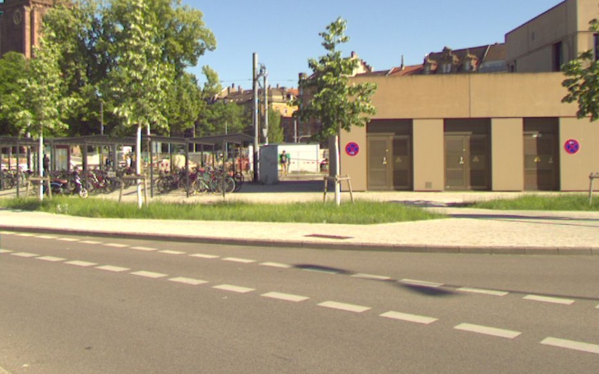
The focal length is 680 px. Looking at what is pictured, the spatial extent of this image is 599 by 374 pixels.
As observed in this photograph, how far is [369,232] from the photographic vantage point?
14130 mm

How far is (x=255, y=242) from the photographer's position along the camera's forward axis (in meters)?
12.0

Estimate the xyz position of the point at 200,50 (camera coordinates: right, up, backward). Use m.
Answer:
(-10.65, 14.33, -71.64)

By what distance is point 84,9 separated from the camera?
7325 centimetres

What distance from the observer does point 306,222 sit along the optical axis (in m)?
16.3

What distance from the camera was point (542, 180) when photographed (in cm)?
2827

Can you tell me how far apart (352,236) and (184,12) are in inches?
2555

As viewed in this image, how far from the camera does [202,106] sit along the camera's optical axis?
7544 cm

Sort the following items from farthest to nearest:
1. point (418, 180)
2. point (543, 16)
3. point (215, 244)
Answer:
point (543, 16), point (418, 180), point (215, 244)

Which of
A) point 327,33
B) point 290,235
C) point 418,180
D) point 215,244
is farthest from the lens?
point 418,180

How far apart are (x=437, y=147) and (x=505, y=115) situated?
9.37 ft

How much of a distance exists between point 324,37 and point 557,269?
1274 centimetres

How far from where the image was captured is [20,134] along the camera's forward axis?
2240cm

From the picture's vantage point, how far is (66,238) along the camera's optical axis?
1299cm

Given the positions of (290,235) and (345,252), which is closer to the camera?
(345,252)

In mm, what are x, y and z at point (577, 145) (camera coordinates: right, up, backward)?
(10564, 1622, -27887)

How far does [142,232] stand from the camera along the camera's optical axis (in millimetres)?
13231

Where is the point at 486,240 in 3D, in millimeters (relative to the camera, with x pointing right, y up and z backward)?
(3192, -885, -12430)

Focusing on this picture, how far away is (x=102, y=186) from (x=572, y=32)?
2063 centimetres

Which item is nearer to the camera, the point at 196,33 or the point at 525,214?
the point at 525,214

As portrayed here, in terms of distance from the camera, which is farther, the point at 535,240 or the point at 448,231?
the point at 448,231

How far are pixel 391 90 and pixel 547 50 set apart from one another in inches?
306

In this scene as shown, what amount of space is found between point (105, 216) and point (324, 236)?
6546 millimetres
